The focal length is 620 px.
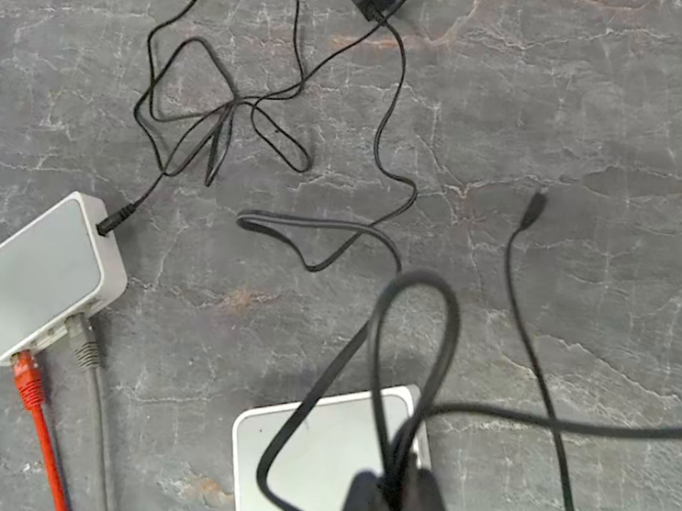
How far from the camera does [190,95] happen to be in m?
0.44

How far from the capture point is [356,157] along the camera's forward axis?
0.38 meters

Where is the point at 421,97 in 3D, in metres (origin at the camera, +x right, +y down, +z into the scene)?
(0.051, -0.093, 0.372)

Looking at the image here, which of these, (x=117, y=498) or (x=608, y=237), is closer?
(x=608, y=237)

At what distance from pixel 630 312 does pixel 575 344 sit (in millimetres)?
32

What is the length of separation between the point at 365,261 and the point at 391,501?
0.28 meters

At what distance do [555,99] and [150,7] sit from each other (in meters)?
0.31

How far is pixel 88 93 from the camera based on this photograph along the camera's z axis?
46.9 centimetres

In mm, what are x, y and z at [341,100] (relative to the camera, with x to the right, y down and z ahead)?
(1, -96, 392)

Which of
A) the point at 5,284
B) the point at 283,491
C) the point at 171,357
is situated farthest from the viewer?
the point at 5,284

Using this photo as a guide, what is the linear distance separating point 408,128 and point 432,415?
154 mm

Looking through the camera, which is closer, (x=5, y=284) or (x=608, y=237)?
(x=608, y=237)

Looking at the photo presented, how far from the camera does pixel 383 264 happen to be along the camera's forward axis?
36.8 centimetres

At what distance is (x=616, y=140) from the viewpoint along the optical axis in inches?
12.90

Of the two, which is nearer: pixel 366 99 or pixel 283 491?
pixel 283 491

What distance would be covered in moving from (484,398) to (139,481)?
0.707ft

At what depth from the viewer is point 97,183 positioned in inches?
17.87

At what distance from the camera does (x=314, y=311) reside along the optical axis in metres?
0.38

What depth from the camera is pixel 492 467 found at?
13.08 inches

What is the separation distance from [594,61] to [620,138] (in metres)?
0.05

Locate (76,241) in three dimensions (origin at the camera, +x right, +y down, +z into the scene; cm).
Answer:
(-17.2, -1.2, 42.5)

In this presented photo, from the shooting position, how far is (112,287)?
42.3cm

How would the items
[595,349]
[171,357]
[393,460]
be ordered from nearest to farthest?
[393,460]
[595,349]
[171,357]
